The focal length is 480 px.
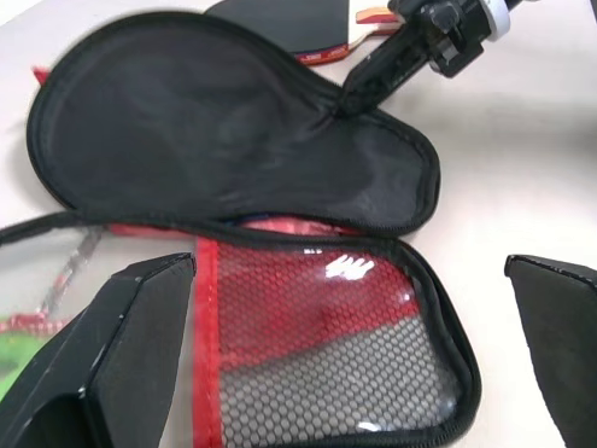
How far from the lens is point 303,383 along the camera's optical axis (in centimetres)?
19.7

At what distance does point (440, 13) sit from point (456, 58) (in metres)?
0.032

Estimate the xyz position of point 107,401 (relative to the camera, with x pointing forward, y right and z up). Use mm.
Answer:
(62, -25, -23)

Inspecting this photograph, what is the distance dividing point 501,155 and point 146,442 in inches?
11.68

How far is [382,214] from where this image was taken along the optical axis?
0.859 feet

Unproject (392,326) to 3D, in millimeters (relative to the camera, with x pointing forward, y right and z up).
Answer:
(218, 43, -47)

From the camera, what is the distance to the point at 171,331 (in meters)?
0.091

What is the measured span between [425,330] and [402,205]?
7.9 centimetres

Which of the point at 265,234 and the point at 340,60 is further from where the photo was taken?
the point at 340,60

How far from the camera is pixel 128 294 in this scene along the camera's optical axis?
75 mm

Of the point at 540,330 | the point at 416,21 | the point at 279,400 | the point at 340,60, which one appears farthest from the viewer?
the point at 340,60

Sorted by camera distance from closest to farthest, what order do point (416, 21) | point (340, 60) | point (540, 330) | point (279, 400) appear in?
point (540, 330), point (279, 400), point (416, 21), point (340, 60)

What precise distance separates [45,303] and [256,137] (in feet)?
0.517

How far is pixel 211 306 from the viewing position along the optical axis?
0.724 ft

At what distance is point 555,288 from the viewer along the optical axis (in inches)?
3.31

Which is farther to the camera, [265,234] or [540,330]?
[265,234]

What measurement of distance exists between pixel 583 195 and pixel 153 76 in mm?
288

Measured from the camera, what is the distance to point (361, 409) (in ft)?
0.623

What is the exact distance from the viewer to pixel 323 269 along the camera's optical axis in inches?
9.28

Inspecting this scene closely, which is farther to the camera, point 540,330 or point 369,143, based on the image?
point 369,143

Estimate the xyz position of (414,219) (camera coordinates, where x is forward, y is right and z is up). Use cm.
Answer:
(25.5, 6.2, 0.3)

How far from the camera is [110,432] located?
0.205 ft

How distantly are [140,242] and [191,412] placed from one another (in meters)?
0.103
